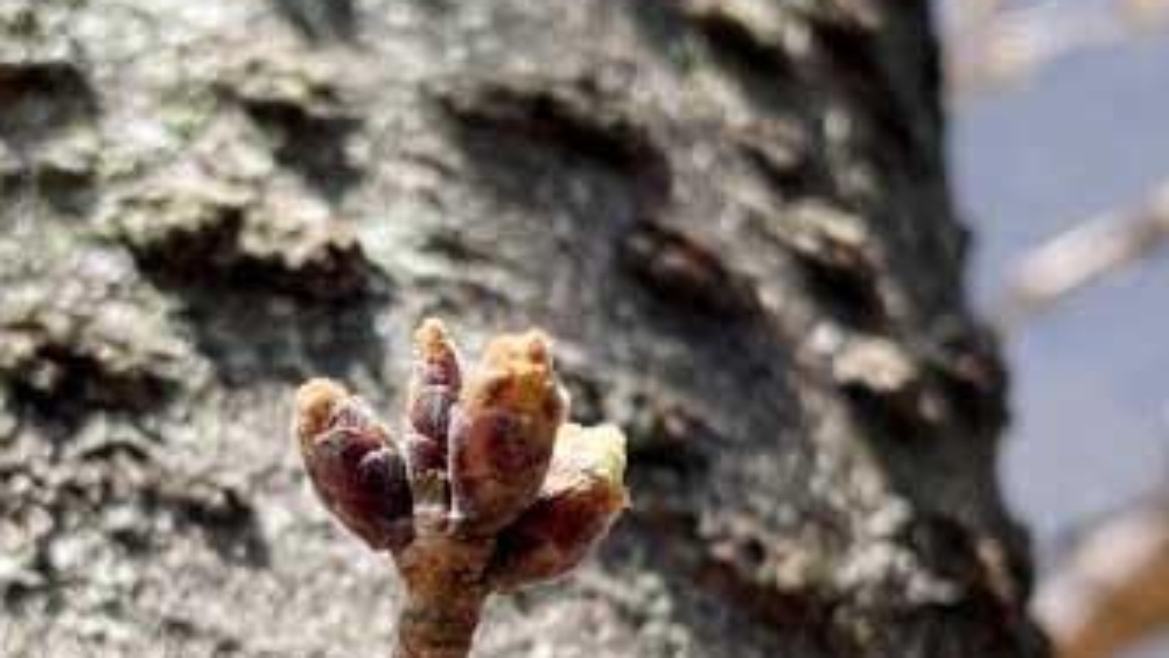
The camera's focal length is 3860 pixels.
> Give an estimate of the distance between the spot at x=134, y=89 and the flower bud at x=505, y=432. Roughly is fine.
Approximately 6 centimeters
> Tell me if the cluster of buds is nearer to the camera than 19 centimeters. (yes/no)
Yes
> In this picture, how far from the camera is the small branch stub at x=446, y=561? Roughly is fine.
Approximately 13 centimeters
